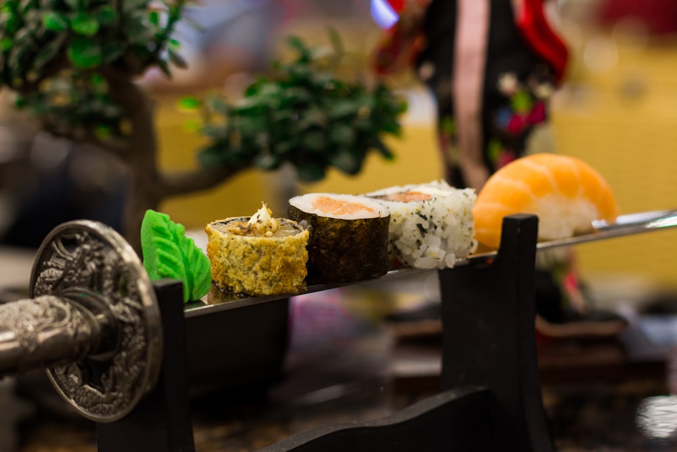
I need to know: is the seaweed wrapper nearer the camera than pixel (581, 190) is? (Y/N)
Y.
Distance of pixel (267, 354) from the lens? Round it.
21 in.
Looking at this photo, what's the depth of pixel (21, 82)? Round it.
20 in.
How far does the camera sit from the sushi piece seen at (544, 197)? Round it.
18 in.
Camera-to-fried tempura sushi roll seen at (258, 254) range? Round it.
15 in.
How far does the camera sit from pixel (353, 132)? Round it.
22 in.
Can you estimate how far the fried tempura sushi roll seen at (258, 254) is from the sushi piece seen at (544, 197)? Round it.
5 in.
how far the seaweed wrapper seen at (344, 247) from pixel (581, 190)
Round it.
4 in.
